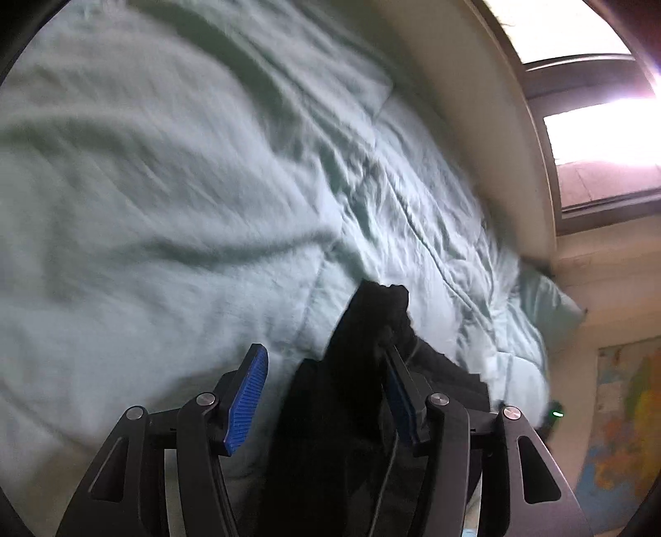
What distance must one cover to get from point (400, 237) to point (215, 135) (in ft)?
0.74

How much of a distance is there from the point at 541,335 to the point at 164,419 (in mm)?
1056

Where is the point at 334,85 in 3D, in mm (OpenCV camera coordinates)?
(9, -227, 234)

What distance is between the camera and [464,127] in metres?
0.45

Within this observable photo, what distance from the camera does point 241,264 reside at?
0.485 ft

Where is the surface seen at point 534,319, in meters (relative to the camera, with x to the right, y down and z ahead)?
(0.762, 0.145, 0.691)

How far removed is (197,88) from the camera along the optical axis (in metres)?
0.12

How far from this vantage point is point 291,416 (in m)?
0.14

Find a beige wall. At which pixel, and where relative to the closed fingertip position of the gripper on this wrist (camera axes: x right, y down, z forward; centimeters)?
(487, 124), offset (36.8, -39.1, 28.1)

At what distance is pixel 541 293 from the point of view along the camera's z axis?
0.68 m

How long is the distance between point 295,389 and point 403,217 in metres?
0.24

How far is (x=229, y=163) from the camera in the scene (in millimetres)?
143

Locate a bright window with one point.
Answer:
(599, 132)

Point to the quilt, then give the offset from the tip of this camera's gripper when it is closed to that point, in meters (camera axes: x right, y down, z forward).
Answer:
[165, 186], offset (-0.089, -0.087, -0.017)

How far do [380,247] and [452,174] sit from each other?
351 mm

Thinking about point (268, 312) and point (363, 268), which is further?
point (363, 268)

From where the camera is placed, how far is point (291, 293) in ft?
0.57

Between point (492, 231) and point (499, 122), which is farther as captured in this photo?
point (492, 231)

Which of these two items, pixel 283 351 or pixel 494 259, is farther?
pixel 494 259

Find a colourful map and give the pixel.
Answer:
[619, 413]

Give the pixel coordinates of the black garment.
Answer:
[355,371]

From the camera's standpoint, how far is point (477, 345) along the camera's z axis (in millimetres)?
492
